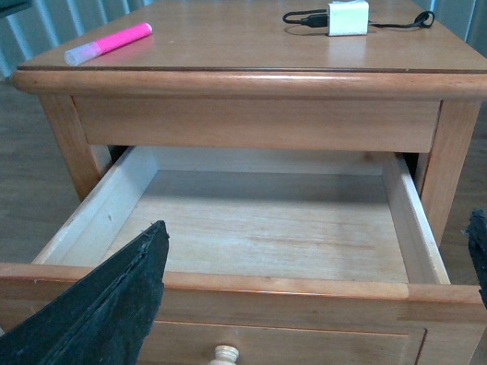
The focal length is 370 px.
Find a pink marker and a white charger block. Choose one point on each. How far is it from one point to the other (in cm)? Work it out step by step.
Pink marker: at (75, 56), depth ≈ 37.4 cm
White charger block: at (348, 17), depth ≈ 44.4 cm
Gap across the image ≈ 30.0 cm
Depth gap = 44.4 - 37.4 = 7.0 cm
Total distance = √(gap across the image² + depth gap²) = √(30.0² + 7.0²) = 30.8 cm
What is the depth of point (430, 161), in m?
0.392
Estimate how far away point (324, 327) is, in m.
0.262
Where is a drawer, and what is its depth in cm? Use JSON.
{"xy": [302, 252], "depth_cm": 42.0}
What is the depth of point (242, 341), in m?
0.277
